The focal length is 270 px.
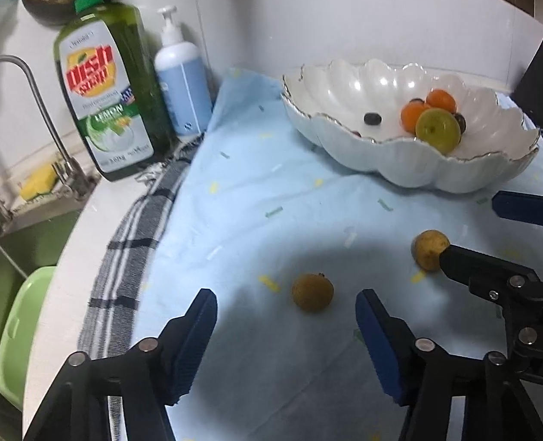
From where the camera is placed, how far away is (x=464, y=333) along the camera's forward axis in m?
0.116

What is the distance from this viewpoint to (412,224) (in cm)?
18.1

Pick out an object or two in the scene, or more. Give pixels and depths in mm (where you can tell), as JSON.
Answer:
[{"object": "checked towel", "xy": [134, 229], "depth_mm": 214}, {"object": "blue pump bottle", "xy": [182, 85], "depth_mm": 272}, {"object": "green dish soap bottle", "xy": [106, 92], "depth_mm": 222}, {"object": "green basin", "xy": [18, 333]}]

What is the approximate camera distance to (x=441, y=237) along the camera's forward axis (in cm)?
14.6

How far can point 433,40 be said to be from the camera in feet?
0.987

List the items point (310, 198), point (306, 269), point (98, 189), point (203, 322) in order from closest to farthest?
point (203, 322) → point (306, 269) → point (310, 198) → point (98, 189)

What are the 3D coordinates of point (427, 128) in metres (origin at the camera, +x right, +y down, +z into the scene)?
(0.152, -0.092, 0.215)

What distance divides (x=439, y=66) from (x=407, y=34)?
9.2 centimetres

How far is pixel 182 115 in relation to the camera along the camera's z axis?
0.300 metres

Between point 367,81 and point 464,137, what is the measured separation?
0.514 ft

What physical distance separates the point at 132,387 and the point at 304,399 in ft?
0.295

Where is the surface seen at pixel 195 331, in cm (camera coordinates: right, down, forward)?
(-2.8, 4.0, 8.7)

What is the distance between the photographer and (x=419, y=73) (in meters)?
0.303

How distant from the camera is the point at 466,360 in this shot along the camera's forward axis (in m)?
0.057

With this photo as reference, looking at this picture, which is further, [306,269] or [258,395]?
[306,269]

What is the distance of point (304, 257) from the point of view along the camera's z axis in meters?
0.173

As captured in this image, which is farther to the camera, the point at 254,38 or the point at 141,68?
the point at 254,38

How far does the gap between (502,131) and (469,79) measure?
0.236 m
